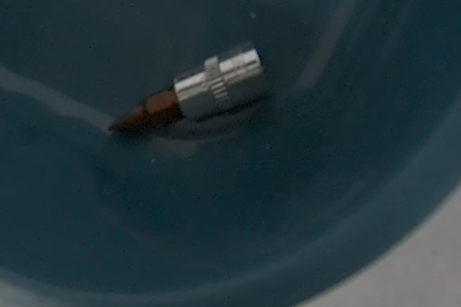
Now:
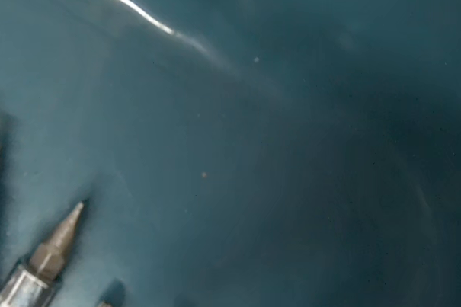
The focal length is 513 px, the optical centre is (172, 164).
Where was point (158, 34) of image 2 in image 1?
out of view
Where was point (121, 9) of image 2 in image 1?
out of view
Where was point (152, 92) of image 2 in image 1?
out of view
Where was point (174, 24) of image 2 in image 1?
out of view
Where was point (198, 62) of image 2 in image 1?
out of view
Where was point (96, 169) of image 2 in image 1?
out of view
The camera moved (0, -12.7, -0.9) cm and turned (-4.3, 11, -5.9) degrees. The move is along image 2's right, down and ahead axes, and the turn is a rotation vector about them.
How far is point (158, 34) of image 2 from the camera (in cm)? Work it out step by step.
Match in image 1: out of view, so can't triangulate
Estimated depth ≈ 10.7 cm
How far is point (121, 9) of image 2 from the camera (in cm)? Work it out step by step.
Match in image 1: out of view, so can't triangulate
Estimated depth ≈ 10.6 cm
